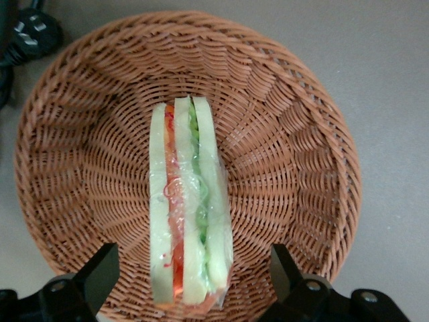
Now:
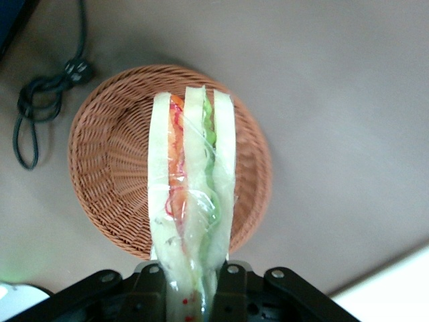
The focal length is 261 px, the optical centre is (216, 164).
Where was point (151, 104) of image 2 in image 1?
[152, 89]
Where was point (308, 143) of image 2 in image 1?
[404, 152]
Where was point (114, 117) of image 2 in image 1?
[94, 108]
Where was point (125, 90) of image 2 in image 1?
[110, 60]
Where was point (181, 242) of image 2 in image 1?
moved
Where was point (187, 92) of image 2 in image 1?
moved
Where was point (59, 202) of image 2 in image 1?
[12, 236]
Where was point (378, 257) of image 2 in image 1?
out of view
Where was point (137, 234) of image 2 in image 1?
[129, 290]
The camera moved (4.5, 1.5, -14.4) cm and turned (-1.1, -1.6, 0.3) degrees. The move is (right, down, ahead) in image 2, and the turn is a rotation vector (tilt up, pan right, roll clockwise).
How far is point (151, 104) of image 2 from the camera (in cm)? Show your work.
Match in image 1: (152, 89)
Lens distortion: small
Without the rotation = (152, 89) rotated by (1.1, 1.6, -0.3) degrees = (159, 84)
Disparity in y = 84 - 104 = -20 px
Pixels from centre = 84 - 164 = -80 px
Depth = (focal length × move down - pixels from centre × move ahead) / disparity = (261 × 1.5 - (-80) × (-14.4)) / (-20) = (391.5 - 1152) / (-20) = -760.5 / (-20) = 38.0 cm
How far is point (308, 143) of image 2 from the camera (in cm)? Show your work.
Match in image 1: (404, 152)
Lens distortion: small
Without the rotation = (404, 152) rotated by (1.1, 1.6, -0.3) degrees = (415, 146)
Disparity in x = 415 - 308 = 107 px
Pixels from centre = 415 - 216 = 199 px
Depth = (focal length × move right - pixels from centre × move ahead) / disparity = (261 × 4.5 - 199 × (-14.4)) / 107 = (1174.5 - (-2865.6)) / 107 = 4040.1 / 107 = 37.8 cm
